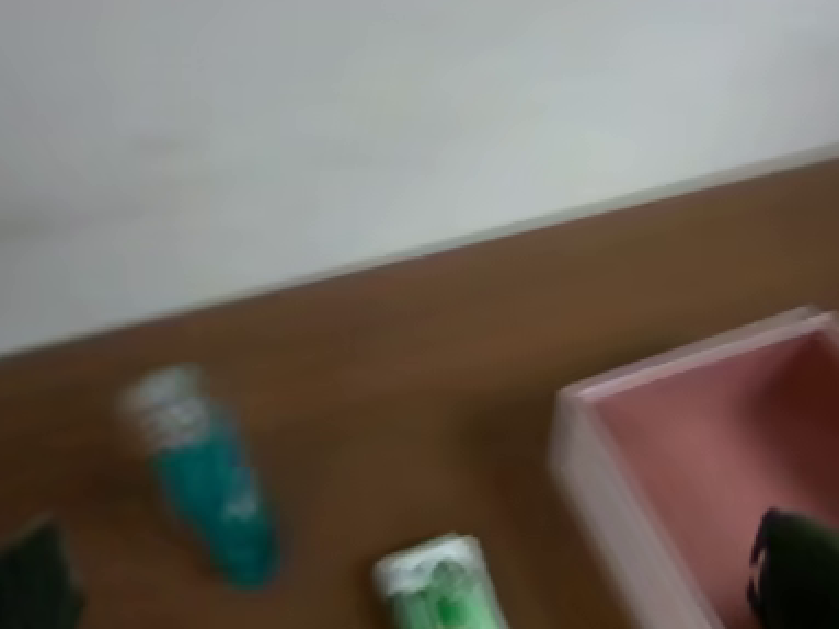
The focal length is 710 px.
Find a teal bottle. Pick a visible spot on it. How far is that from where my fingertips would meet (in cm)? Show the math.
Where the fingertips would meet: pixel (415, 553), depth ≈ 9.5 cm
Teal bottle: pixel (204, 467), depth ≈ 38.8 cm
Forward = object depth − fingertip depth = 38.8 − 9.5 = 29.3 cm
Right of the fingertips ≈ -11.8 cm
Down from the fingertips ≈ 5.7 cm
Distance = √(forward² + right² + down²) = √(29.3² + (-11.8)² + 5.7²) = 32.1 cm
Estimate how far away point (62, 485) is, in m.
0.541
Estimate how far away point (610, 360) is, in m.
0.584
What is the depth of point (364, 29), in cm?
53.1
